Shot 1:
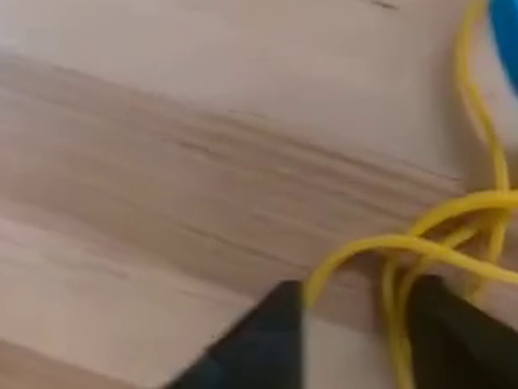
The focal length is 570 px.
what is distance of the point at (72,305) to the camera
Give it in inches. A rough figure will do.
5 inches or so.

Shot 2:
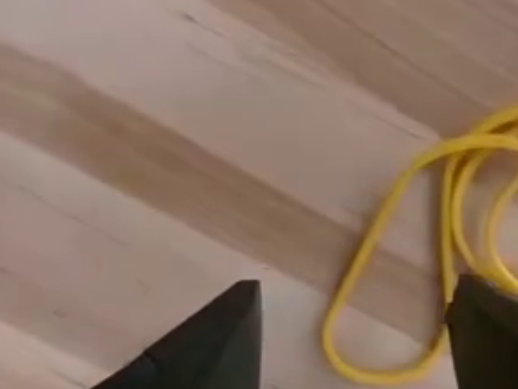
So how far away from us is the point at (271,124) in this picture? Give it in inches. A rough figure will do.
Roughly 5 inches.

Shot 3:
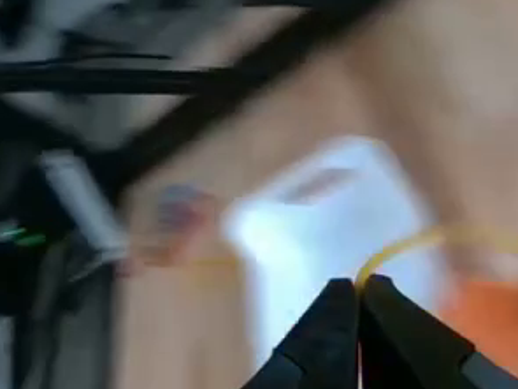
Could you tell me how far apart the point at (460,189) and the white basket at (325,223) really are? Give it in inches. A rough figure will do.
Best guess: 4 inches.

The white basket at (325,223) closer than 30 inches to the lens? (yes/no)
Yes.

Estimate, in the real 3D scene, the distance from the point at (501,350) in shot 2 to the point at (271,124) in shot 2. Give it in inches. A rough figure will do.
I'd say 3 inches.

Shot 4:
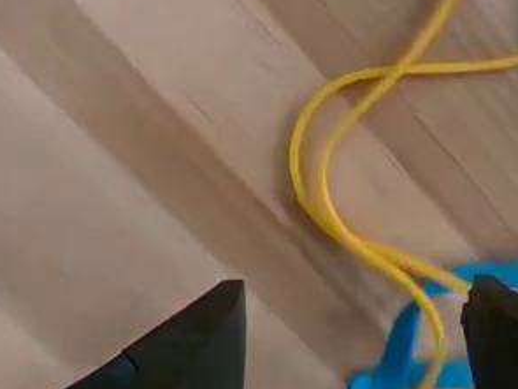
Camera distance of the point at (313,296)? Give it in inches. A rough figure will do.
Close to 5 inches.

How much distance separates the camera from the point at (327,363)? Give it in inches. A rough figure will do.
It's about 6 inches away.

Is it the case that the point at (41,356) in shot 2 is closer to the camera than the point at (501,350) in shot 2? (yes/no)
No.

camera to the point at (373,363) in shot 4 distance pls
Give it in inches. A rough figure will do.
About 6 inches from the camera.

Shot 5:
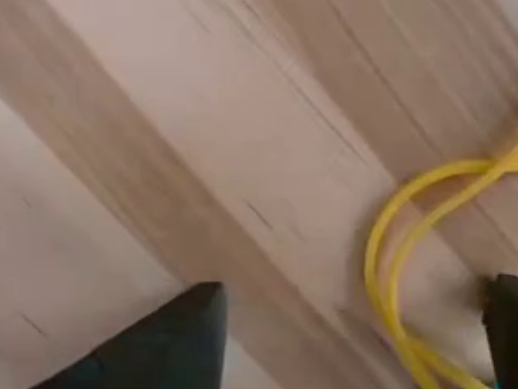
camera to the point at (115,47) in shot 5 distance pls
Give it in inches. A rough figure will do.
The point at (115,47) in shot 5 sits about 4 inches away.

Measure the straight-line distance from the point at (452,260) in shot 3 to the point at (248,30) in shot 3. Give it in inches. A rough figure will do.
~19 inches

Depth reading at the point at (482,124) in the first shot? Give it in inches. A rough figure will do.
Around 4 inches.

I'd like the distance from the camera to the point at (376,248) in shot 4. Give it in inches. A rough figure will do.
The point at (376,248) in shot 4 sits about 5 inches away.

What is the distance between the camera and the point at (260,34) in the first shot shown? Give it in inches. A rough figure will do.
The point at (260,34) in the first shot shown sits about 4 inches away.

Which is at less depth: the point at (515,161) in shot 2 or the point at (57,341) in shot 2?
The point at (515,161) in shot 2 is the nearer one.

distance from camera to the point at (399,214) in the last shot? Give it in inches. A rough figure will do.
I'd say 4 inches.

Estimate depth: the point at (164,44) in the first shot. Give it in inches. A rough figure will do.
Roughly 4 inches.

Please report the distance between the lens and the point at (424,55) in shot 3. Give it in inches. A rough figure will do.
I'd estimate 21 inches.

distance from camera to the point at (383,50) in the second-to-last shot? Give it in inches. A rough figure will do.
It's roughly 5 inches from the lens.

